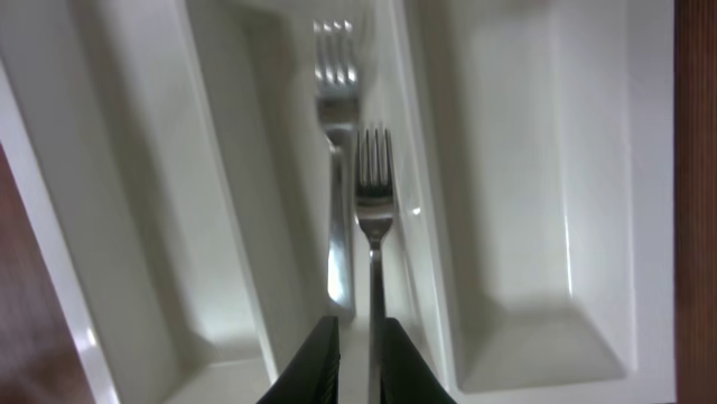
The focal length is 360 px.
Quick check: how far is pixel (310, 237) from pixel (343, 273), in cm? 3.2 cm
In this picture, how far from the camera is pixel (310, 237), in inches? 9.5 in
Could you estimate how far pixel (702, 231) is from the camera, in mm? 227 mm
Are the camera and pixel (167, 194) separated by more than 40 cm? No
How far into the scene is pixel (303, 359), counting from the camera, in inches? 2.7 in
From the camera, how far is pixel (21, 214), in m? 0.253 m
